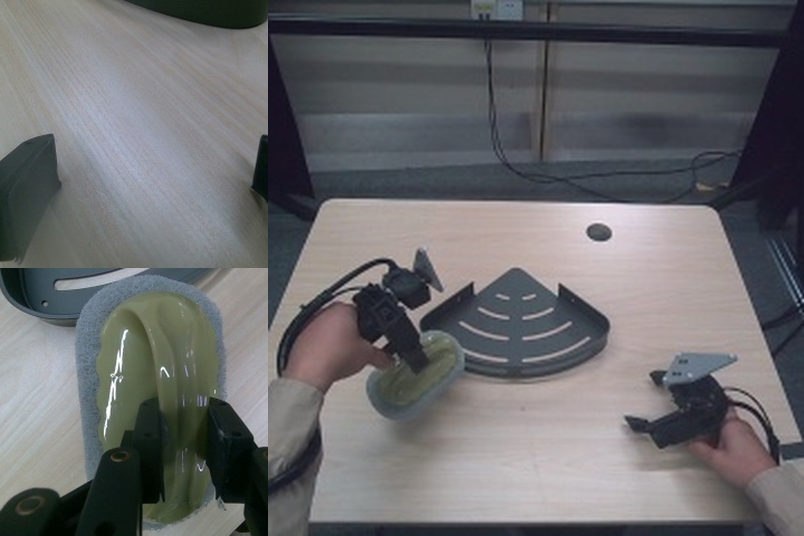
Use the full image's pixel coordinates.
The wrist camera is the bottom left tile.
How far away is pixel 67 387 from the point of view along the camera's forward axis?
0.203 m

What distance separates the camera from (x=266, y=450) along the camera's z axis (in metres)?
0.071

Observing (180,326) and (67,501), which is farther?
(180,326)

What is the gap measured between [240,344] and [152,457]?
6.77 inches

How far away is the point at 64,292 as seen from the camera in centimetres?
18.8

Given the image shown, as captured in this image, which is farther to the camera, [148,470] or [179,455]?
[179,455]

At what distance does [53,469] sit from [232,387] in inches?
6.78

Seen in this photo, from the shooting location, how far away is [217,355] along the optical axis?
0.358 feet

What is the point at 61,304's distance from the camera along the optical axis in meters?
0.189

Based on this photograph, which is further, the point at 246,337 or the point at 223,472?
the point at 246,337

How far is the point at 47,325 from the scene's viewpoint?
0.193 meters

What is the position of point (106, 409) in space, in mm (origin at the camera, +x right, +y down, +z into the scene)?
(-11, 3, 104)

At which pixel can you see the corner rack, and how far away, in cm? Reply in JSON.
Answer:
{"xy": [61, 302], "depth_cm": 18.9}

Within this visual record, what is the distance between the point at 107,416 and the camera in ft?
0.344

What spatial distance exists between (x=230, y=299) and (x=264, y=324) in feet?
0.125

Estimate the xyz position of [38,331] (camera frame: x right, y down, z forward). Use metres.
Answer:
(-0.072, -0.054, 0.193)

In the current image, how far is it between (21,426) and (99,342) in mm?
136

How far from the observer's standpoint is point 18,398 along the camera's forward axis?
0.202 meters
